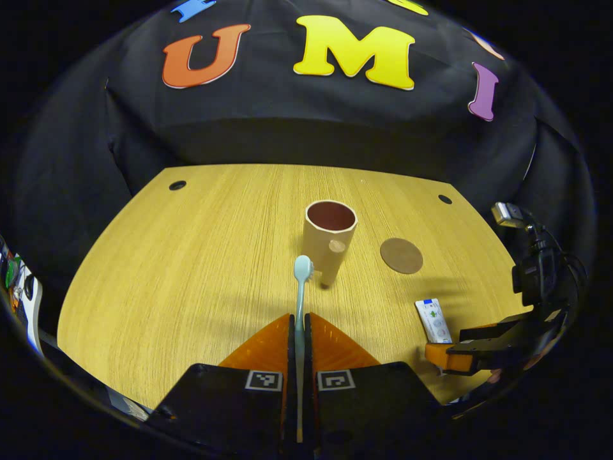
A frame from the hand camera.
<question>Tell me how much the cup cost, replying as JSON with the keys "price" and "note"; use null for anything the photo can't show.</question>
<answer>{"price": null, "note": "can't tell from the photo"}</answer>
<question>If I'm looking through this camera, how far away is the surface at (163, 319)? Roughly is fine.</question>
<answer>209 mm</answer>
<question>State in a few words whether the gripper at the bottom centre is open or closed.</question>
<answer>Closed on a thin handle</answer>
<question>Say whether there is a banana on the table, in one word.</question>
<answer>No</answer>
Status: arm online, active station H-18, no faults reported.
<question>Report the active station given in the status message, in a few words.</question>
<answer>Station H-18</answer>
